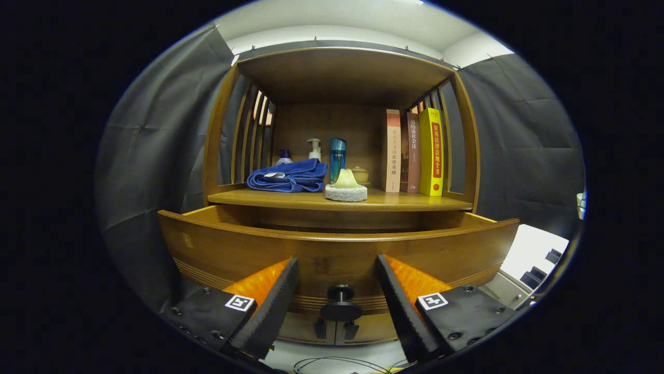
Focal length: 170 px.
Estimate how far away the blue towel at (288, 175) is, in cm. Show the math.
Actual span ≈ 19.3 cm
Edge pixels: (249, 175), (326, 175)
Apparent span = 326 - 249 = 77 px
Depth = focal length × actual span / apparent span = 170 × 19.3 / 77 = 42.6 cm
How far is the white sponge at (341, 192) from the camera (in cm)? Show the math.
Actual span ≈ 7.5 cm
Edge pixels: (325, 192), (367, 194)
Apparent span = √((367 - 325)² + (194 - 192)²) = 42 px
Depth = focal length × actual span / apparent span = 170 × 7.5 / 42 = 30.4 cm
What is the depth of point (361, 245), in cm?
14.8
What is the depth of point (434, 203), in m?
0.286
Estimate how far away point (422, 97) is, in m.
0.463
